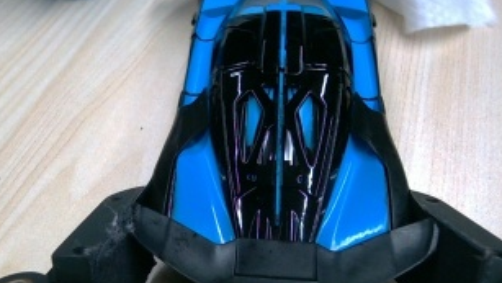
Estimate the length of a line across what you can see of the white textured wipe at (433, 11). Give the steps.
True span ≈ 4.2 cm
Edge pixels: (394, 11), (493, 11)
Span in the image = 493 - 394 = 99 px
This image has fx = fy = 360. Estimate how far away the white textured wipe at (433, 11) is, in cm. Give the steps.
Depth = focal length * true span / span in the image = 360 * 4.2 / 99 = 15.3 cm
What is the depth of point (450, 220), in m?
0.07
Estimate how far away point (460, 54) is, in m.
0.14
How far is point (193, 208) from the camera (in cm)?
7.7
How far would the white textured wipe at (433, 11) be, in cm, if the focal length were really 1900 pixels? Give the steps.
Depth = focal length * true span / span in the image = 1900 * 4.2 / 99 = 80.6 cm
